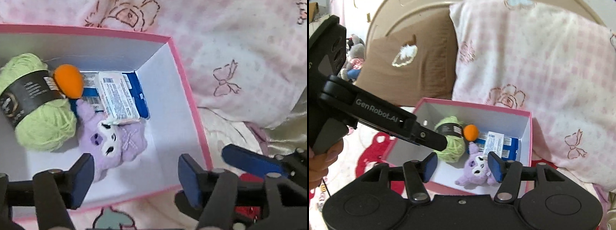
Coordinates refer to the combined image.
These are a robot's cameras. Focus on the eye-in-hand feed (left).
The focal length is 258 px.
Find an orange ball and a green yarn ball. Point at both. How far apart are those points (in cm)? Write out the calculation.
Orange ball: at (69, 80), depth ≈ 31.8 cm
Green yarn ball: at (37, 103), depth ≈ 26.6 cm
Offset in the image plane ≈ 3.6 cm
Depth offset = 31.8 - 26.6 = 5.2 cm
Straight-line distance = √(offset in the image plane² + depth offset²) = √(3.6² + 5.2²) = 6.3 cm
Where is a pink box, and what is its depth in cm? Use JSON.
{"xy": [182, 80], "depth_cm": 34.7}
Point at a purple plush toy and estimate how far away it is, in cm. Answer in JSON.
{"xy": [112, 143], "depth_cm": 32.9}
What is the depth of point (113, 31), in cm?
31.4
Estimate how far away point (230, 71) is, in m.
0.42
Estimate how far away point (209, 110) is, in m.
0.50
